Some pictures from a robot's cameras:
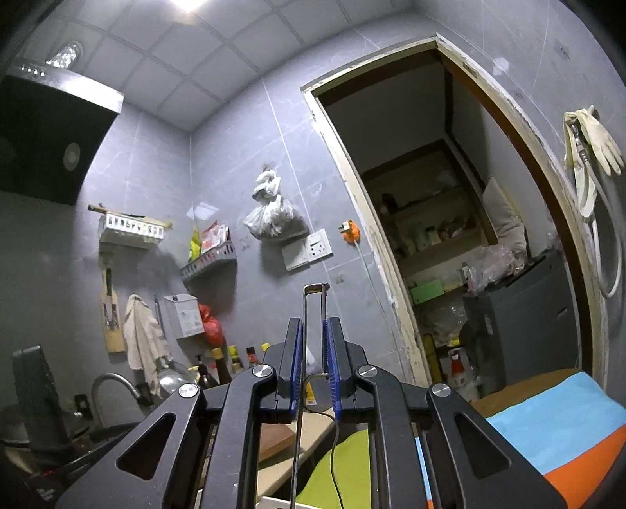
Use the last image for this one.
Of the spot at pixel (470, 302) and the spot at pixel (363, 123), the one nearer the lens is the spot at pixel (470, 302).
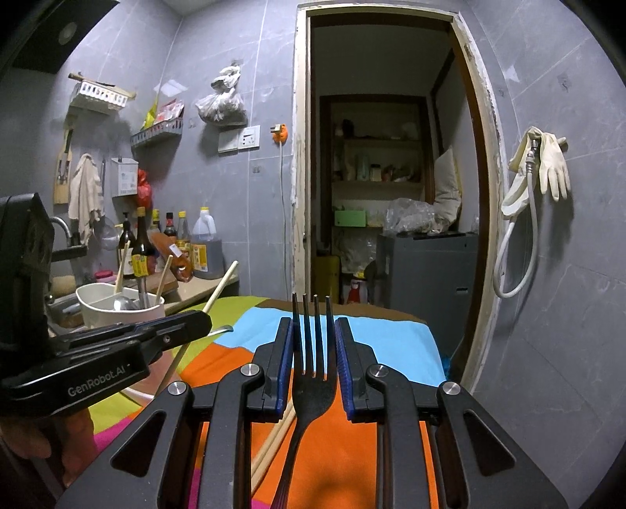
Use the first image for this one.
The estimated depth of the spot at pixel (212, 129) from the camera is one thousand one hundred thirty-five millimetres.
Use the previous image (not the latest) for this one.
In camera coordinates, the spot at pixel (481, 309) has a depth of nine hundred thirty-eight millimetres.
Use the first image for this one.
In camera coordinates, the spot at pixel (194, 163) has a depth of one thousand one hundred fifty-eight millimetres.
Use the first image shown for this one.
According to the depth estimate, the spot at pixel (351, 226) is seven hundred ten millimetres from the camera.
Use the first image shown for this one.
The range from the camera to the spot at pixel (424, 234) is one thousand seven hundred ninety-six millimetres.
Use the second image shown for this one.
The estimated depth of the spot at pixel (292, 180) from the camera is seven hundred sixty-five millimetres.
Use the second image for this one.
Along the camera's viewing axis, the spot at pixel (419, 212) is one thousand one hundred thirty-one millimetres out.
